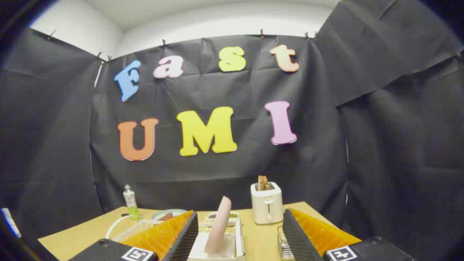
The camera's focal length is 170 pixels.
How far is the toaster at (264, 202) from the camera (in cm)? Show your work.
Real size: about 12.4 cm
Opposite edges: (251, 204), (282, 201)
Size in the image = sqrt((282 - 251)^2 + (204 - 201)^2) = 31 px
Depth = focal length * real size / size in the image = 170 * 12.4 / 31 = 68.0 cm
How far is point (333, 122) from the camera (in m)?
1.022
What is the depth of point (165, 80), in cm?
105.5
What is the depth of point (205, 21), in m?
1.185
